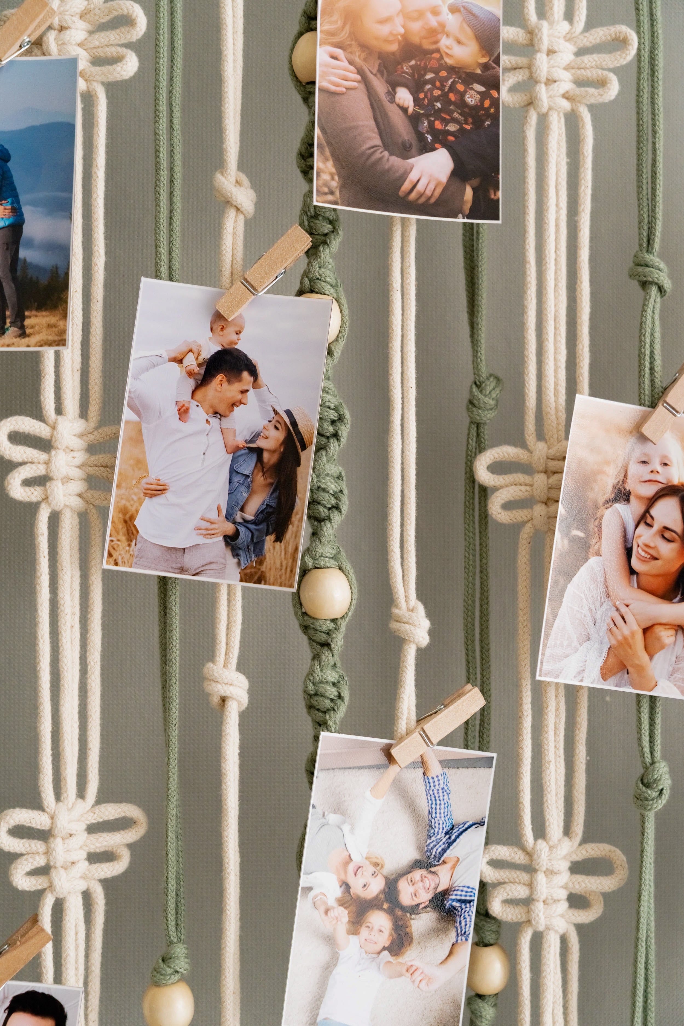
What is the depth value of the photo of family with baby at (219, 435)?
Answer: 0.628 m
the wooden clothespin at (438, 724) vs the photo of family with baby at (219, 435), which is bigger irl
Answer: The photo of family with baby
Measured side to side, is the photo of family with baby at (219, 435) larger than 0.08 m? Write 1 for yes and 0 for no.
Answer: 1
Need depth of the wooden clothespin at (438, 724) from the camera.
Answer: 0.640 m
